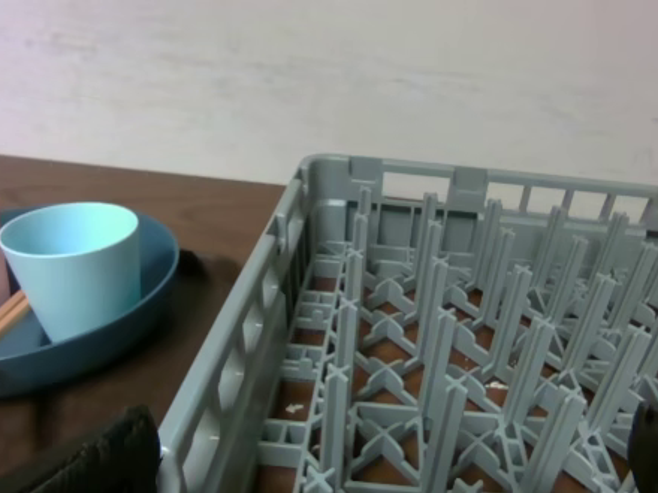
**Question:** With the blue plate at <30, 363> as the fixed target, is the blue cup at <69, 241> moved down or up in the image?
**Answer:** Down

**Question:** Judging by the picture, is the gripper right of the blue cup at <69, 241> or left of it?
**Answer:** Right

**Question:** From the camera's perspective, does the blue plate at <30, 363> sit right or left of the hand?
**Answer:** Left

